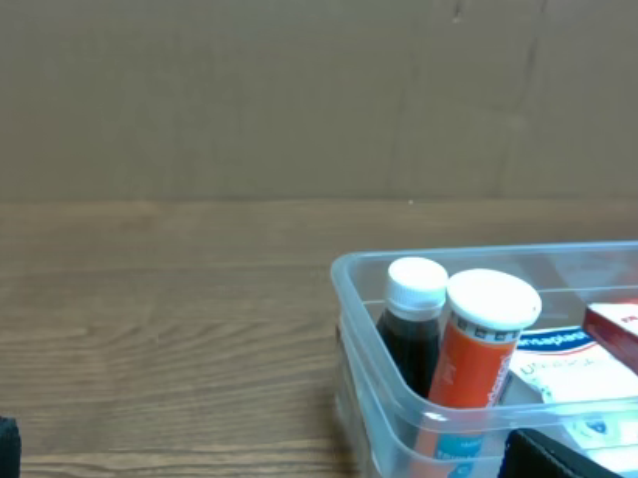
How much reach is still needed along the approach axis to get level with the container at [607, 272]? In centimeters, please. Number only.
22.9
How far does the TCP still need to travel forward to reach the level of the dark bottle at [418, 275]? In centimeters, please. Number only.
15.3
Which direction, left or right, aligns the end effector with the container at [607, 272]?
right
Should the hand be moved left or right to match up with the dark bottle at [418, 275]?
right
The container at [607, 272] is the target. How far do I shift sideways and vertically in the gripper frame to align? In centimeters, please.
right 23.4 / down 7.8
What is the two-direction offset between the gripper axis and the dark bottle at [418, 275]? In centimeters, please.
right 7.9 / down 4.1
